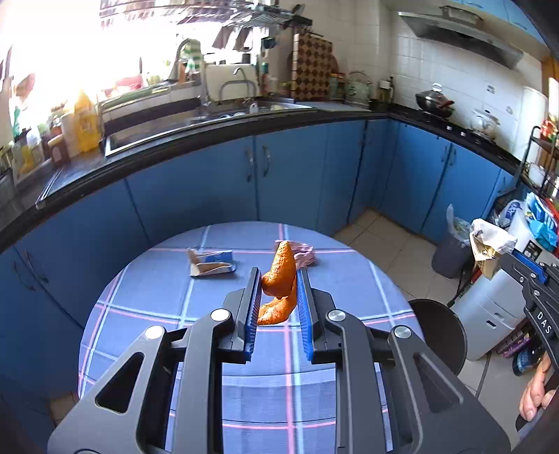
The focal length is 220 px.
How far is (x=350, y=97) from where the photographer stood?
51.91 inches

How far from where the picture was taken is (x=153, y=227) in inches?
19.41

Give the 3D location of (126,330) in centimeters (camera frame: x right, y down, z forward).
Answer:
(-24.9, 17.3, 25.8)

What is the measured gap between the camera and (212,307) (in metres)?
0.315

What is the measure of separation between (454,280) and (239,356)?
1.540m

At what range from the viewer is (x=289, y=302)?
0.132 meters

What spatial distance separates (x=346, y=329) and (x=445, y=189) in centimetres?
146.2

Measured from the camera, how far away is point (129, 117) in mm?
675

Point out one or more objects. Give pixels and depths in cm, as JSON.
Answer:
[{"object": "orange peel", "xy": [280, 276], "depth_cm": 11.1}, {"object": "round table", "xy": [147, 314], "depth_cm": 28.7}, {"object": "black stool", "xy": [444, 332], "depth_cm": 35.6}]

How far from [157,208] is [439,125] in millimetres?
1609

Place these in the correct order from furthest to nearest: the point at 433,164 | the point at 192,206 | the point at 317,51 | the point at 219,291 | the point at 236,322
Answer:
1. the point at 433,164
2. the point at 317,51
3. the point at 192,206
4. the point at 219,291
5. the point at 236,322

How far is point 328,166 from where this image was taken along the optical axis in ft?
3.044

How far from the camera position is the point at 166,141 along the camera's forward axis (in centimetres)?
43.3

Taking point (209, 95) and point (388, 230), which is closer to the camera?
point (209, 95)

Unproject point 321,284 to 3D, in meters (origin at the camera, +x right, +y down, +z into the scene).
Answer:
(0.073, 0.101, 0.355)

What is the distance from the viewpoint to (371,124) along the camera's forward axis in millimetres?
1017

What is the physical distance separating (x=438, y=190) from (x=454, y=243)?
1.223 feet

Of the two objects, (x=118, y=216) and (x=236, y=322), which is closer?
(x=236, y=322)
